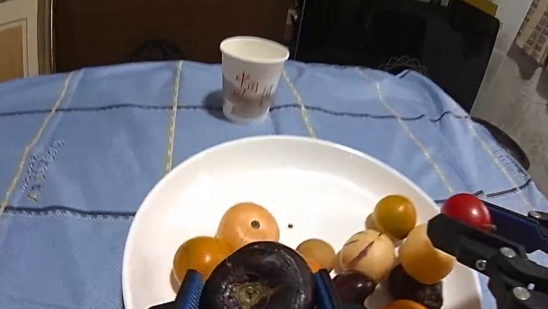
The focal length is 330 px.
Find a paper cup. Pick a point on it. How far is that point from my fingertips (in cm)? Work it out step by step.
Where the fingertips would meet: at (255, 283), depth ~ 13.1 cm
Paper cup: at (253, 62), depth ~ 29.8 cm
Ahead = object depth - fingertip depth = 29.8 - 13.1 = 16.7 cm
Right of the fingertips ~ -0.2 cm
Down from the fingertips ~ -16.6 cm
Total distance = sqrt(ahead**2 + right**2 + down**2) = sqrt(16.7**2 + (-0.2)**2 + (-16.6)**2) = 23.5 cm
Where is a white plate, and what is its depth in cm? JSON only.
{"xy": [320, 190], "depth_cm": 28.3}
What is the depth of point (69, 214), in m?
0.23
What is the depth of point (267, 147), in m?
0.28
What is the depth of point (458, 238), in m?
0.13
